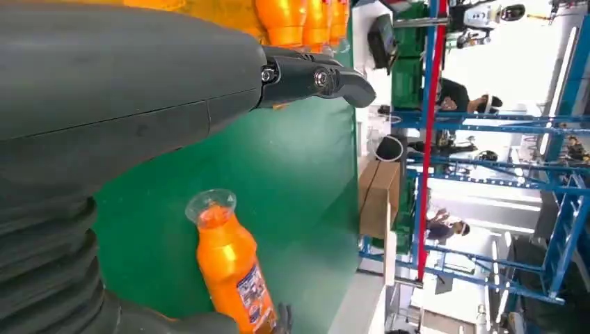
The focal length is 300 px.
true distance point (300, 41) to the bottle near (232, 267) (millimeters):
322
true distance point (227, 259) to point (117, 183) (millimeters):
142
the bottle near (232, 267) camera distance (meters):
0.344
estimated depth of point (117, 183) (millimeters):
289
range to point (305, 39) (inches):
18.6
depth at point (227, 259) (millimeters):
344
